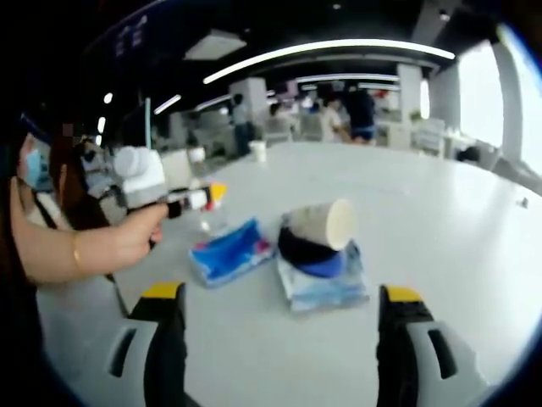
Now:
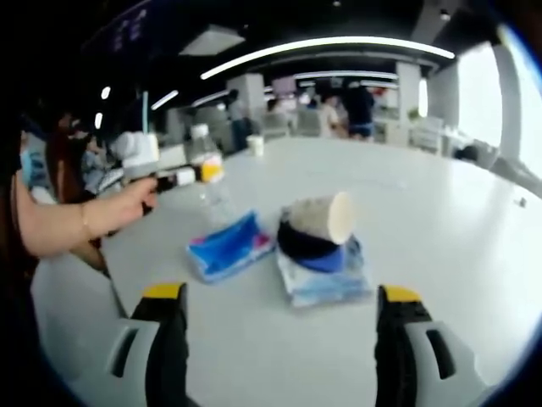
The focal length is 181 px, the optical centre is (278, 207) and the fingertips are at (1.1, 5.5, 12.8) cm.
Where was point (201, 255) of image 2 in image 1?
[203, 261]
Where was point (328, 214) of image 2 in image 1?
[326, 221]
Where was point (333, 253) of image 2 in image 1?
[332, 258]
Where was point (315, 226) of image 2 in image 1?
[314, 233]
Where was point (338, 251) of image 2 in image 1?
[337, 256]
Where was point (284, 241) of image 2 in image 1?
[285, 247]
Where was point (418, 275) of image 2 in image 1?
[417, 279]
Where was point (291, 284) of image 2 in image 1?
[291, 289]
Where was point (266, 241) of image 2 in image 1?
[267, 247]
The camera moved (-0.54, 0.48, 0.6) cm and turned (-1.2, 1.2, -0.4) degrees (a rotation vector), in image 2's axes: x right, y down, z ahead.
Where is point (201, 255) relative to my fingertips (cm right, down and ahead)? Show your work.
Same point in image 1: (203, 261)
Lens distortion: small
Without the rotation = (203, 261) rotated by (1.2, -1.2, 0.4) degrees = (199, 257)
Parallax in x = 199 − 201 = -2 px, too small to triangulate
Depth by eye ≈ 25.1 cm
Right of the camera ≈ -11.8 cm
Down from the camera ≈ 7.4 cm
Offset = (right, down, depth) − fingertips = (-11.8, 7.4, 25.1) − (1.1, 5.5, 12.8) = (-12.9, 1.9, 12.3) cm
Between the fingers? no
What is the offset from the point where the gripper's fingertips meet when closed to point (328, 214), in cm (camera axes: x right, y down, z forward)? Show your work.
Same point in image 1: (326, 221)
Lens distortion: small
Without the rotation = (326, 221) rotated by (1.2, -1.2, 0.4) degrees = (322, 217)
Parallax in x = 322 − 328 = -6 px, too small to triangulate
Depth by eye ≈ 21.2 cm
Right of the camera ≈ 6.1 cm
Down from the camera ≈ 0.9 cm
Offset = (right, down, depth) − fingertips = (6.1, 0.9, 21.2) − (1.1, 5.5, 12.8) = (5.0, -4.6, 8.4) cm
Between the fingers? no
